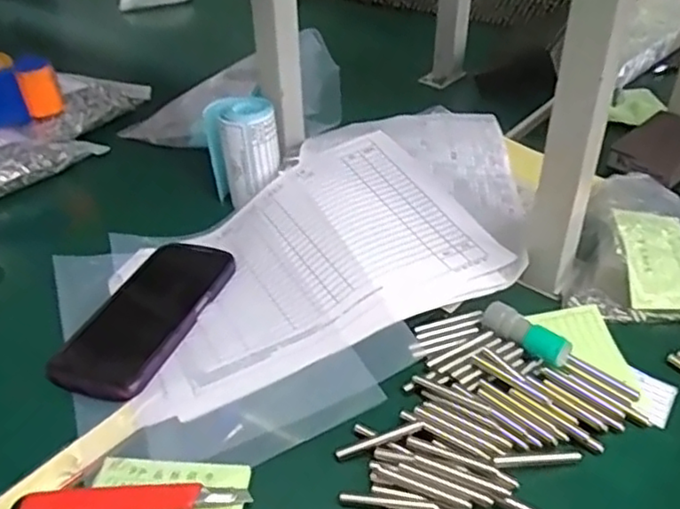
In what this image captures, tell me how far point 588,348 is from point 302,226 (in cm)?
25.6

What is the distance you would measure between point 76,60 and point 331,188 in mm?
1216

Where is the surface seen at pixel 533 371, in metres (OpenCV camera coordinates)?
(0.139, 0.084, 0.472)

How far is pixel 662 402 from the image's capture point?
45.2 centimetres

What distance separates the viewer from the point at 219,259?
577 millimetres

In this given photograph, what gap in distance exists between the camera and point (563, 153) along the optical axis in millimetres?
472

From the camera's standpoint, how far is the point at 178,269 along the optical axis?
572 mm

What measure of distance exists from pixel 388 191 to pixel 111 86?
0.453 meters

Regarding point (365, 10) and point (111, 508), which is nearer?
point (111, 508)

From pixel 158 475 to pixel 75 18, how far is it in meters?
1.388

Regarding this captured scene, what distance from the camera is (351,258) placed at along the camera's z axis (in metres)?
0.545

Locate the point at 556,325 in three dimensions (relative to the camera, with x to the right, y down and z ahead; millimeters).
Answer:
(168, 55, 509)

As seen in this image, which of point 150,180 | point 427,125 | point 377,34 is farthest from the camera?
point 377,34

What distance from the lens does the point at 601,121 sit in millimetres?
450

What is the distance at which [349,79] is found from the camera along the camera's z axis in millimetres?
971

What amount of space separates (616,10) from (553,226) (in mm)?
171

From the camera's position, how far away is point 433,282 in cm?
51.8

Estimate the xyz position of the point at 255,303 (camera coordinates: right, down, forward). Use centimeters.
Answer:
(-6.9, 4.0, 53.7)

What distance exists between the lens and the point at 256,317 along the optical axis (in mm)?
523

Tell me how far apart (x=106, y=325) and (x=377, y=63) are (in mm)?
669

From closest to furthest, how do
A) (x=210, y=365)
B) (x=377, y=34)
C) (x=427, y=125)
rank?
(x=210, y=365), (x=427, y=125), (x=377, y=34)

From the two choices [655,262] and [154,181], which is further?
[154,181]

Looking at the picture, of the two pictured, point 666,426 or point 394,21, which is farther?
point 394,21
